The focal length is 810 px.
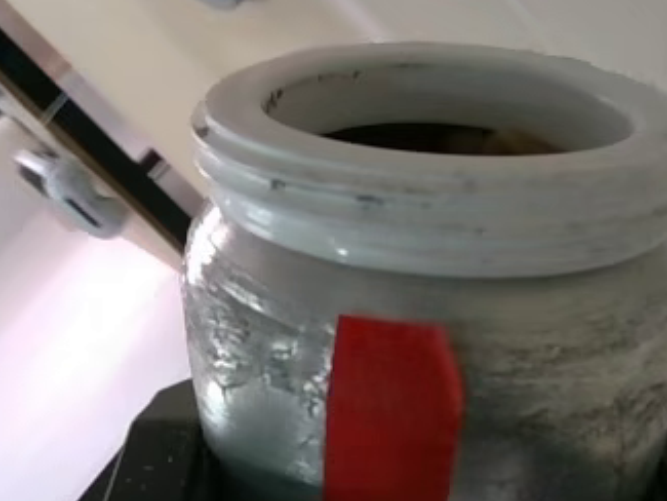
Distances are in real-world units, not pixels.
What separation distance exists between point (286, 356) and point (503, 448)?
1.8 cm

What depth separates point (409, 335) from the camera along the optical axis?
5.7 centimetres

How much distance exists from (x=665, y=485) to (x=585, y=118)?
3.3 cm

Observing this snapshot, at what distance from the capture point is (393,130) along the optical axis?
7.9 cm

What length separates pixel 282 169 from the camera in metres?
0.059

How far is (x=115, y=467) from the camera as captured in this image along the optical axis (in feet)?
0.230

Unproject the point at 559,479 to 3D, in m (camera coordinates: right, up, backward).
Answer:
(0.017, -0.018, -0.060)

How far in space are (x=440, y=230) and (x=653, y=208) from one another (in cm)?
1.7

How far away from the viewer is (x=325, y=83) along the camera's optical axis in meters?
0.075

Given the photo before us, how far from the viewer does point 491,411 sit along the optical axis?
5.8cm

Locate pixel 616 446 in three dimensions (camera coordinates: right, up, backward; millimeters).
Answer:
(22, -15, -62)

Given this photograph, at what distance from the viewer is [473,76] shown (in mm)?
77

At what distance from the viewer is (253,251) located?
63 mm

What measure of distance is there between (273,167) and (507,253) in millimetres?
18

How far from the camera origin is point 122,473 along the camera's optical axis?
69mm

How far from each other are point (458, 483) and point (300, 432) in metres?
0.013

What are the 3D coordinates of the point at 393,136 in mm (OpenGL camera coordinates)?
(6, 11, -79)
